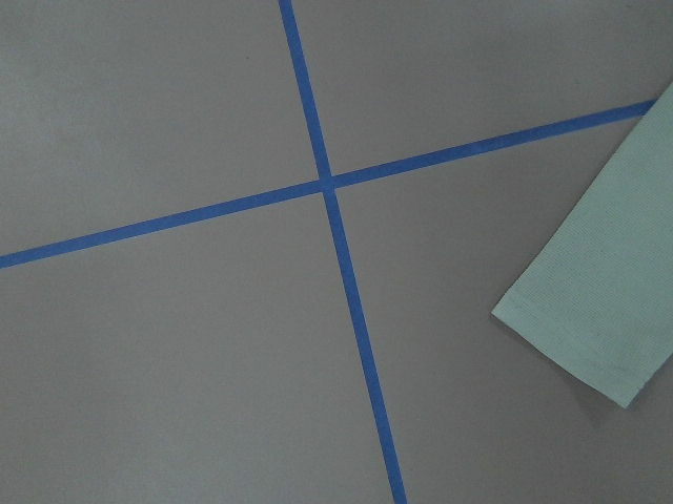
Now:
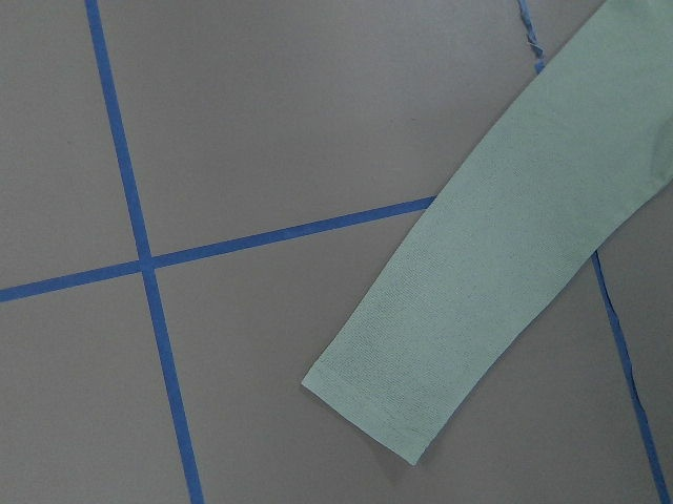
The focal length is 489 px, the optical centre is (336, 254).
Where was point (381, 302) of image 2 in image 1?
[585, 226]
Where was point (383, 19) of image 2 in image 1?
out of view
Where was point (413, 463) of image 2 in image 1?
[624, 405]
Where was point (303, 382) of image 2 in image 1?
[493, 312]
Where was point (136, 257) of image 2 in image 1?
[315, 177]
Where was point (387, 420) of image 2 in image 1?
[591, 357]
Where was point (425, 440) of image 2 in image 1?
[636, 382]
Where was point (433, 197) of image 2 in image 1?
[653, 101]
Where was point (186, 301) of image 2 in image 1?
[368, 223]
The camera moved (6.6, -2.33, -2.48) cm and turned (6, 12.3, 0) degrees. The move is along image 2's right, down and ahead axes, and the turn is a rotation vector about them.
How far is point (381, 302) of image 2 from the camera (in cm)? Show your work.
In image 1: (585, 226)
Lens distortion: small
With the camera's turn undone = (585, 226) rotated by (-6, -12.3, 0) degrees = (464, 278)
Disparity in x = 464 - 381 = 83 px
Pixels from centre = 464 - 336 = 128 px
Depth = (focal length * move right - pixels from centre * move ahead) / disparity = (489 * 6.6 - 128 * (-2.48)) / 83 = (3227.4 - (-317.44)) / 83 = 3544.84 / 83 = 42.7 cm
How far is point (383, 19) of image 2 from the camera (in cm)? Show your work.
In image 1: out of view, so can't triangulate
Depth by eye ~ 46.1 cm
